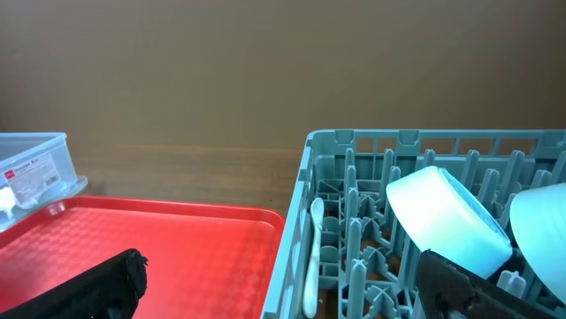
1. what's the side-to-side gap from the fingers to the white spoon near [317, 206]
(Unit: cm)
Right: 4.6 cm
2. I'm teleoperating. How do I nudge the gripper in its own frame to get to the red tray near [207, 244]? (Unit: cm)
Left: 10.0 cm, down: 19.3 cm, forward: 23.0 cm
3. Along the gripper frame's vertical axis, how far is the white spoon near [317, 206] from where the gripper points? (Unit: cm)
Down: 14.0 cm
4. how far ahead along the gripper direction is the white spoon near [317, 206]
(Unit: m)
0.241 m
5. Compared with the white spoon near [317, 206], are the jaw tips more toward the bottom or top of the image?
Bottom
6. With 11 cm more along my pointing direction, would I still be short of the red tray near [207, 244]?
Yes
